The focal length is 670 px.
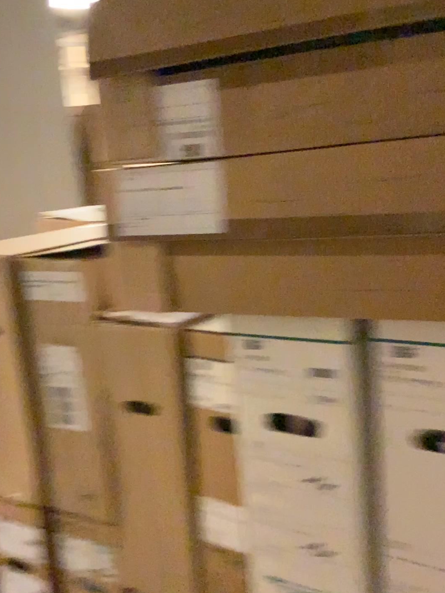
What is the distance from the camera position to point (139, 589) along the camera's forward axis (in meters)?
1.57

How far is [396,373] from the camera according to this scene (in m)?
0.90

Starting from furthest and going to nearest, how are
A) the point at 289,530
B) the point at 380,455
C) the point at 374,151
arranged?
1. the point at 289,530
2. the point at 380,455
3. the point at 374,151

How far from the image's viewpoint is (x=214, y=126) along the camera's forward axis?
2.91 feet

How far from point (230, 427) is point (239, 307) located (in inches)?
17.0

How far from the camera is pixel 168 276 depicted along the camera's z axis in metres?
1.00

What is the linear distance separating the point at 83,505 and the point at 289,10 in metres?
1.26

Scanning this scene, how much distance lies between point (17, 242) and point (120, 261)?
487 millimetres

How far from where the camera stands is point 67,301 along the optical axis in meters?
1.48

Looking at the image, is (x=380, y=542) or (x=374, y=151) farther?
(x=380, y=542)

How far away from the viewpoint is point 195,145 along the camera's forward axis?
2.97ft

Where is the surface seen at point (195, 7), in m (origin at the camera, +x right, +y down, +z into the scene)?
(-0.03, -0.37, 0.85)

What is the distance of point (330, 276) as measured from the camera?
0.85 m

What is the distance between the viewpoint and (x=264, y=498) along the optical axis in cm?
107

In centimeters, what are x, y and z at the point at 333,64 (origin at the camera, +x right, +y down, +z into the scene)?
(13, -28, 80)

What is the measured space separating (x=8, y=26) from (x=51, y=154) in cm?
69

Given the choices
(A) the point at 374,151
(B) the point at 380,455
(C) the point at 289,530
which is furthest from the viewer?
(C) the point at 289,530

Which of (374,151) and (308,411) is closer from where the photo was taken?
(374,151)

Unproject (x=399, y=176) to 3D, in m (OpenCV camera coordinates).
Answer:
(0.21, -0.14, 0.78)

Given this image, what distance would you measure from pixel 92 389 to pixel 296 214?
836mm

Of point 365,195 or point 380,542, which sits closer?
point 365,195

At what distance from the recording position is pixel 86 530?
5.37 ft

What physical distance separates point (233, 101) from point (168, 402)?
2.32ft
